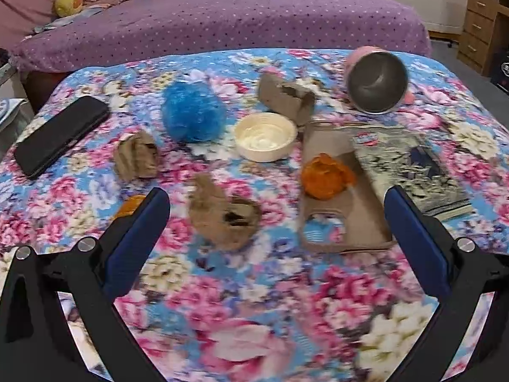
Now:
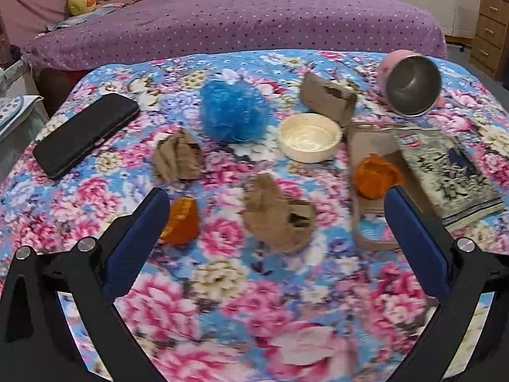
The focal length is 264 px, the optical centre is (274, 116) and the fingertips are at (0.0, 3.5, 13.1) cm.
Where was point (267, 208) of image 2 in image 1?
[209, 207]
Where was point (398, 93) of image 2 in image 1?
[363, 90]
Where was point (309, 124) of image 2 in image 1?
[268, 123]
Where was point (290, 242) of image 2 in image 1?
[229, 240]
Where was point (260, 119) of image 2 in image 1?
[215, 119]
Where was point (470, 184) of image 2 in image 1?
[431, 185]
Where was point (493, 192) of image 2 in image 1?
[459, 193]
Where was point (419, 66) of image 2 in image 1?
[387, 62]
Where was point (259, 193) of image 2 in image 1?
[199, 192]
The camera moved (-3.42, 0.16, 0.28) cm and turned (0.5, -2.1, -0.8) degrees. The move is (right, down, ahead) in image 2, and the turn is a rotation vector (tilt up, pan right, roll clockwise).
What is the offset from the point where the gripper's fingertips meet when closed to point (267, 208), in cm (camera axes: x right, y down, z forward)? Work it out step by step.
Match in image 1: (209, 207)
Lens distortion: too large to triangulate
Estimated depth ≈ 15.6 cm
Right of the camera ≈ -0.4 cm
Down from the camera ≈ 5.7 cm
Offset = (right, down, depth) - fingertips = (-0.4, 5.7, 15.6) - (0.0, 3.5, 13.1) = (-0.4, 2.2, 2.5) cm
Between the fingers? no
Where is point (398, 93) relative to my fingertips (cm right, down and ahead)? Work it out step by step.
Match in image 1: (363, 90)
Lens distortion: too large to triangulate
Estimated depth ≈ 31.3 cm
Right of the camera ≈ 16.0 cm
Down from the camera ≈ -3.0 cm
Offset = (right, down, depth) - fingertips = (16.0, -3.0, 31.3) - (0.0, 3.5, 13.1) = (16.0, -6.5, 18.2) cm
Between the fingers? no
